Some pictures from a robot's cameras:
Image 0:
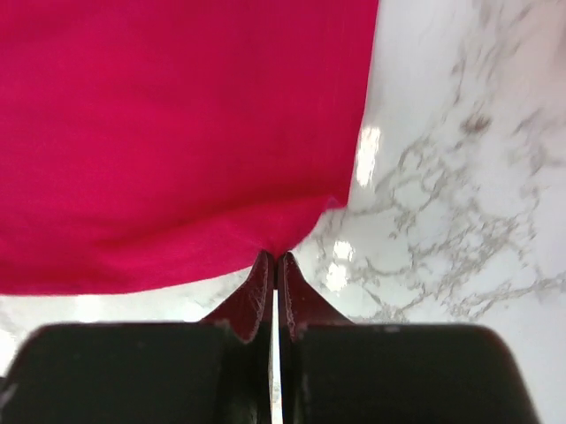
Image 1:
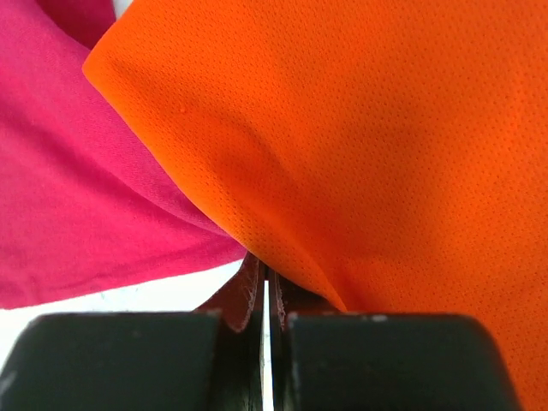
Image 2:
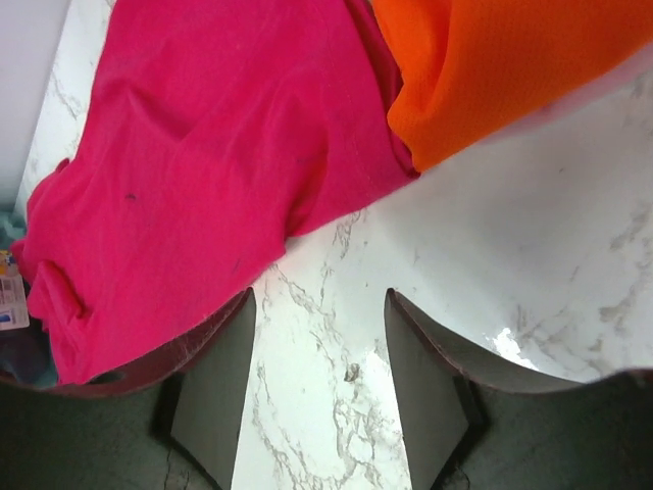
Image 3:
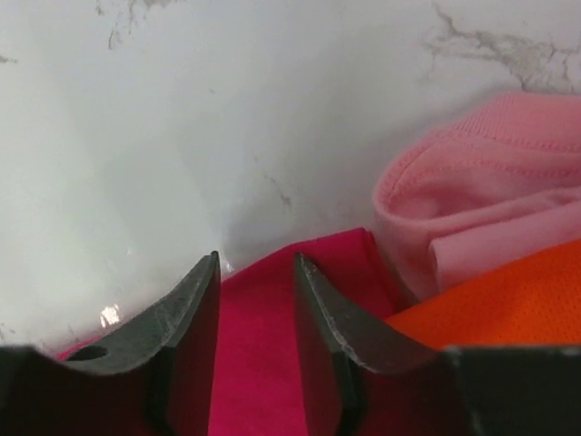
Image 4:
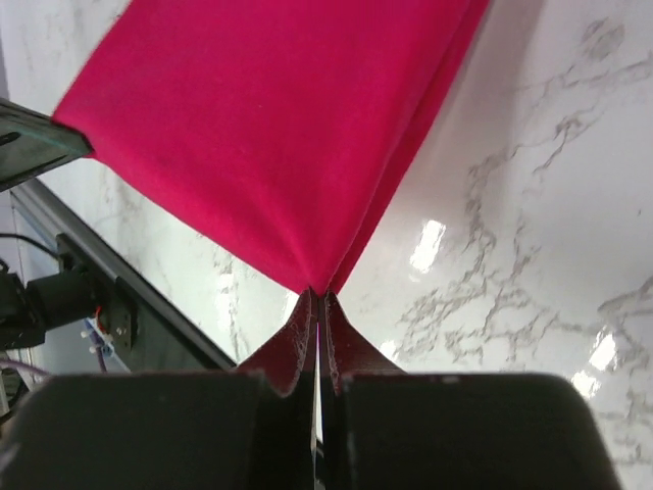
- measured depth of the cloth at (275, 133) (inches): 7.2
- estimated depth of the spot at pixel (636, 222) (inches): 5.8
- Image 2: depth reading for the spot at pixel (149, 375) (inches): 2.9
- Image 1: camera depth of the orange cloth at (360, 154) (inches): 4.6
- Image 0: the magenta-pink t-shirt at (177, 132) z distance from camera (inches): 6.5
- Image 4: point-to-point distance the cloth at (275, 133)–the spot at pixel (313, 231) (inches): 2.1
